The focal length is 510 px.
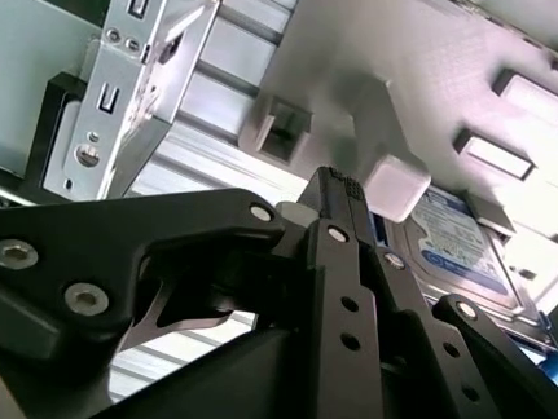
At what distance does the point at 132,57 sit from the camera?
0.185 meters

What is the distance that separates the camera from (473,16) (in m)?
0.325

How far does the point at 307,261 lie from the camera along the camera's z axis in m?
0.107

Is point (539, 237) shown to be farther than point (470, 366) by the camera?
Yes

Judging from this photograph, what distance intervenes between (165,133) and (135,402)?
1.010 ft

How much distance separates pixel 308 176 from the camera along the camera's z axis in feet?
1.286

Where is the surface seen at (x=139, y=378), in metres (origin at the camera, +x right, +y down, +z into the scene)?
(-0.144, 0.175, 0.525)

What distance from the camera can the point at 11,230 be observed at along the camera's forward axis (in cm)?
7.9

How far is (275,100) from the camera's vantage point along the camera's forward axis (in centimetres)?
35.0

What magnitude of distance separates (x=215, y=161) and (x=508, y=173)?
216 mm

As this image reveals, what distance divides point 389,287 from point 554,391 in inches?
1.56

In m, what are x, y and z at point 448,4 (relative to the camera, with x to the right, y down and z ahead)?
(0.102, -0.123, 0.307)

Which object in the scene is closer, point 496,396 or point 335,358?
point 335,358

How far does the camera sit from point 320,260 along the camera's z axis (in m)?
0.104

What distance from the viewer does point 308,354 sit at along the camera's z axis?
0.079 metres

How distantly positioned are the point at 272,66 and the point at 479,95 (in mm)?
143

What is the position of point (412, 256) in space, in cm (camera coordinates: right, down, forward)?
(7.2, 2.6, 27.4)

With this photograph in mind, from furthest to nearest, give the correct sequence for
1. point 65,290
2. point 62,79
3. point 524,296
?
point 524,296
point 62,79
point 65,290

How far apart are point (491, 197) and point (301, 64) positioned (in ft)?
0.577

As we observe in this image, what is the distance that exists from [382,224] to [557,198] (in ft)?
0.614

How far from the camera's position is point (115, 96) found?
192 mm

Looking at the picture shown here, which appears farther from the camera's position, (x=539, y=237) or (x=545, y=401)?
(x=539, y=237)

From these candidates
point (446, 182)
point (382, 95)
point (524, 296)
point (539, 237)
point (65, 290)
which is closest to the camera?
point (65, 290)
